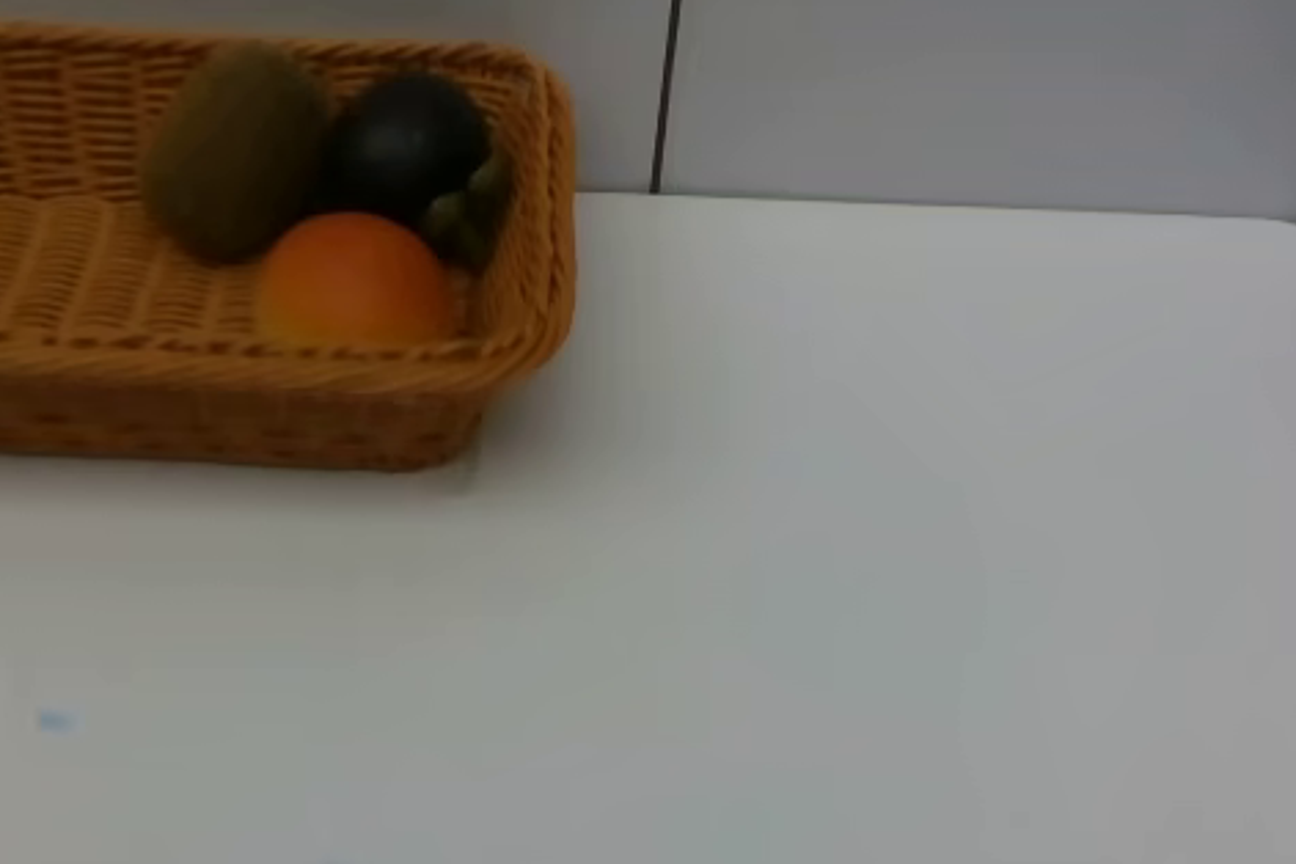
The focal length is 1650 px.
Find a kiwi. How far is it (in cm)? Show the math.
Position in the image: (235, 158)
Edge pixels: (179, 241), (299, 63)
Apparent size = √((299 − 179)² + (241 − 63)²) = 215 px
True size ≈ 8.5 cm
Distance from the camera = focal length × true size ÷ apparent size = 1650 × 8.5 ÷ 215 = 65.2 cm
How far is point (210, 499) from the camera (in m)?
0.598
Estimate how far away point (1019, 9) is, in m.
0.676
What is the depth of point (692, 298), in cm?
68.6
